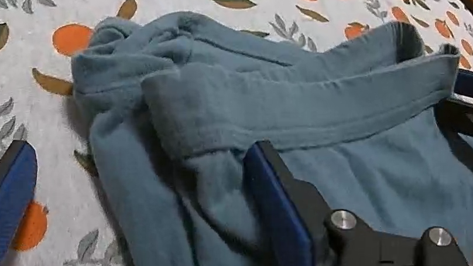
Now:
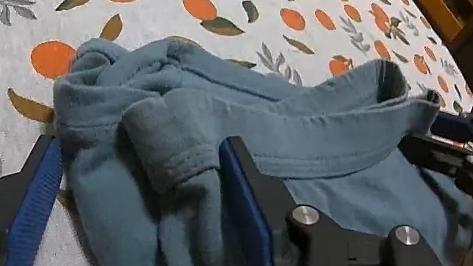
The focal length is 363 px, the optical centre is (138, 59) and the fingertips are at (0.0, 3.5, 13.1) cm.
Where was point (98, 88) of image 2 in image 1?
[112, 56]
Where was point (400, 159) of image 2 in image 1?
[428, 121]
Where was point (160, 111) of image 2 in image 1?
[174, 85]
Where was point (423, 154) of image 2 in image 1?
[457, 119]
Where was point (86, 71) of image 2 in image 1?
[102, 45]
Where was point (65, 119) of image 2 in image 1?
[83, 87]
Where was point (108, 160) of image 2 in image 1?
[123, 122]
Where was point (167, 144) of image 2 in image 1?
[181, 118]
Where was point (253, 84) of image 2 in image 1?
[266, 51]
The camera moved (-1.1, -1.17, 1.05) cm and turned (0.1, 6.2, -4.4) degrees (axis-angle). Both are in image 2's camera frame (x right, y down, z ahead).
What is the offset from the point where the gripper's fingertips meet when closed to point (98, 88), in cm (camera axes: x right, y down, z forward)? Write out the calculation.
Same point in image 1: (112, 56)
Lens distortion: small
With the camera's turn undone = (112, 56) rotated by (-0.1, -6.2, 4.4) degrees = (72, 53)
Disparity in y = 53 − 88 = -35 px
Pixels from centre = 53 − 59 = -6 px
Depth = (focal length × move down − pixels from centre × move ahead) ÷ disparity = (363 × (-1.17) − (-6) × 1.05) ÷ (-35) = (-424.71 − (-6.3)) ÷ (-35) = -418.41 ÷ (-35) = 12.0 cm
Right of the camera = (x − centre x) × depth ÷ focal length = (98 − 138) × 12.0 ÷ 363 = -1.3 cm
Down from the camera = (y − centre y) × depth ÷ focal length = (88 − 59) × 12.0 ÷ 363 = 1.0 cm
From the fingertips = (right, down, depth) − fingertips = (-1.3, 1.0, 12.0) − (0.0, 3.5, 13.1) = (-1.3, -2.5, -1.1) cm
Is that point where the fingertips would close? no
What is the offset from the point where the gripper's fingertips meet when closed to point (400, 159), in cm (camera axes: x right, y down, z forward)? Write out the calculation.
Same point in image 1: (428, 121)
Lens distortion: too large to triangulate
Estimated depth ≈ 16.8 cm
Right of the camera ≈ 15.6 cm
Down from the camera ≈ 5.9 cm
From the fingertips = (right, down, depth) − fingertips = (15.6, 5.9, 16.8) − (0.0, 3.5, 13.1) = (15.6, 2.4, 3.7) cm
Is that point where the fingertips would close? no
